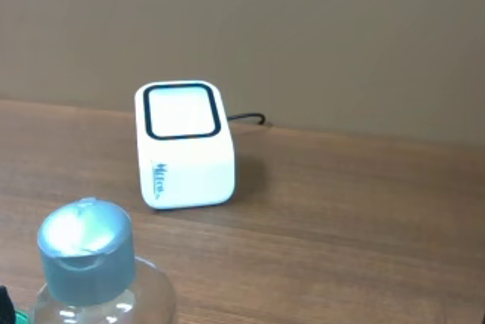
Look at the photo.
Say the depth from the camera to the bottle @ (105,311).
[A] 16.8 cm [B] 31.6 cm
[A] 16.8 cm
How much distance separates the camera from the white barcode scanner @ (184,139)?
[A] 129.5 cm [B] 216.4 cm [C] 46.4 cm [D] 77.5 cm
[C] 46.4 cm
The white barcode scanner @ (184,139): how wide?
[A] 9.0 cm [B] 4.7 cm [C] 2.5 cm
[A] 9.0 cm
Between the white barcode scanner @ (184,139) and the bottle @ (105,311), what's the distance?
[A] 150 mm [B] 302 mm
[B] 302 mm
